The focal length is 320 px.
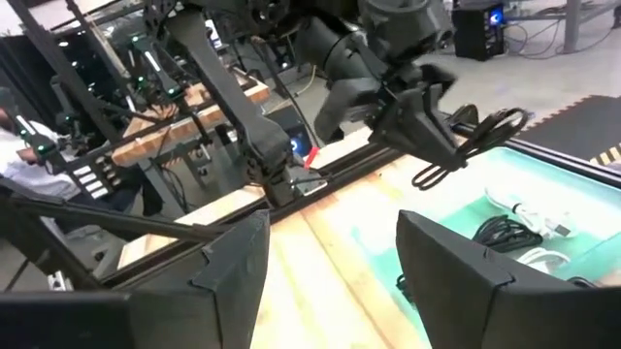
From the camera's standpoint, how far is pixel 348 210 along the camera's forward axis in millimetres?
543

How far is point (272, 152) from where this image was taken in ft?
1.724

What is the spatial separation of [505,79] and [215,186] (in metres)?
2.447

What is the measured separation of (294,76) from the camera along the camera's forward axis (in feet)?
15.664

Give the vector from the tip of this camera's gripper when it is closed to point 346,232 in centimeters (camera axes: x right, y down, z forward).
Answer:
(5.0, 7.7, 39.2)

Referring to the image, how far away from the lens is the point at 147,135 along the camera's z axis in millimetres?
1486

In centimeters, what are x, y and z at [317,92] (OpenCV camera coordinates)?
(11.3, -98.2, 392.2)

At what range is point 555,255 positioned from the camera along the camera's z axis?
1.094 feet

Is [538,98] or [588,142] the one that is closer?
[588,142]

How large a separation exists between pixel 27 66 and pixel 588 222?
372.3cm

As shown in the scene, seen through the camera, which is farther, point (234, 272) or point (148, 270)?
point (148, 270)

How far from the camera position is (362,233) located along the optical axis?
0.486m

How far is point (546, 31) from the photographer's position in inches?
108.23

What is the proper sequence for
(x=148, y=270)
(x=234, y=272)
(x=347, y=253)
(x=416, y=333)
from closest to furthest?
(x=234, y=272)
(x=416, y=333)
(x=347, y=253)
(x=148, y=270)

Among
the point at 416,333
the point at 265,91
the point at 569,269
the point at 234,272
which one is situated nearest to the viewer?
the point at 234,272

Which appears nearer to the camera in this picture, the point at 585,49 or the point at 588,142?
the point at 588,142

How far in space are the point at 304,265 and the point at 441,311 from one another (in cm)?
40.7

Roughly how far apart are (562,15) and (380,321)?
3380 millimetres

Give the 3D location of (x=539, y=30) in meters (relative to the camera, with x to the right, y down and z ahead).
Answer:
(2.070, -1.268, 2.808)

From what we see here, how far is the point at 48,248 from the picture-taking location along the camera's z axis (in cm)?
46.7

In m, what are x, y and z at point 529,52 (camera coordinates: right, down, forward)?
(2.007, -1.081, 2.843)

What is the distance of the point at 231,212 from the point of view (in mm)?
632

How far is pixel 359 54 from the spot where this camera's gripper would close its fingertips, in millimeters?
219

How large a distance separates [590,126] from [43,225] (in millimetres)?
2368

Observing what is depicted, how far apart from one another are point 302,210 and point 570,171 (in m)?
0.414

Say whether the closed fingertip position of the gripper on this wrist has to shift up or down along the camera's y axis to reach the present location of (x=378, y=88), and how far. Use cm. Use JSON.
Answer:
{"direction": "up", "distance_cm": 8.9}

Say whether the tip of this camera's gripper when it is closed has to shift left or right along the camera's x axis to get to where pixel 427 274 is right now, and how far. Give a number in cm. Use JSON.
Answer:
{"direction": "right", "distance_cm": 2.2}
